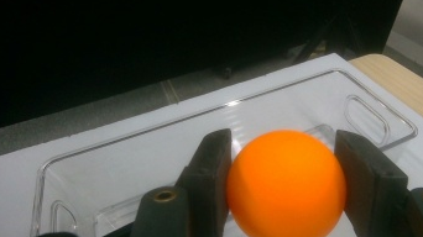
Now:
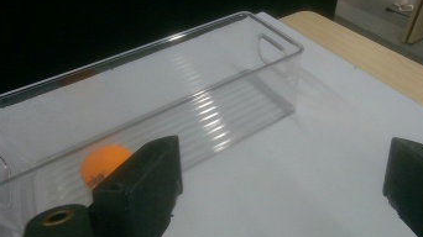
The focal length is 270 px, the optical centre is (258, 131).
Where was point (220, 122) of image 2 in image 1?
hidden
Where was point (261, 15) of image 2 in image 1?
[334, 57]
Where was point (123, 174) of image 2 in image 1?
on the gripper
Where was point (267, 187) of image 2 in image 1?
out of view
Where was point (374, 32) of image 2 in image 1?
[420, 64]
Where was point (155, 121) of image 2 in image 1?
hidden
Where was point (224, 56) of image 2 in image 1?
[305, 110]
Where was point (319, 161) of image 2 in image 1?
out of view
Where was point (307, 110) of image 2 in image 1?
hidden
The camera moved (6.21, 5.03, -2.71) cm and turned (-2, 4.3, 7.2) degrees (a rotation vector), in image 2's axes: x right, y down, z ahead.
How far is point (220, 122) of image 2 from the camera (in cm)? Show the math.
Match in image 1: hidden, so can't triangulate
Depth by eye ≈ 23.3 cm
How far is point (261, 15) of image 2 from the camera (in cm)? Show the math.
Match in image 1: (334, 57)
Lens distortion: small
With the camera's turn undone = (334, 57) rotated by (2, -4.3, -7.2) degrees = (303, 40)
Shift in x = 303 - 261 = 42 px
Pixels from centre = 303 - 258 = 45 px
Depth = (focal length · move right - pixels from centre · move ahead) / shift = (270 · 6.21 - 45 · (-2.71)) / 42 = (1676.7 - (-121.95)) / 42 = 1798.65 / 42 = 42.8 cm
